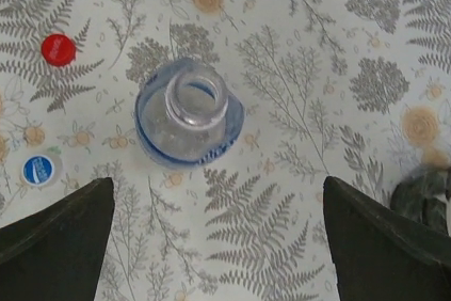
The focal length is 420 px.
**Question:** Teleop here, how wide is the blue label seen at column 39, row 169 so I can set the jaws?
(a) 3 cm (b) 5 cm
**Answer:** a

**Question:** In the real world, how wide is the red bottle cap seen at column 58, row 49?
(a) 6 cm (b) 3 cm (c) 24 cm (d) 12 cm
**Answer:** b

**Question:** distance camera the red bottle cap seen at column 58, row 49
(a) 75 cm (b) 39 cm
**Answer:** b

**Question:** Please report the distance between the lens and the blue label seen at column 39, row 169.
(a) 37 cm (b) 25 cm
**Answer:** a

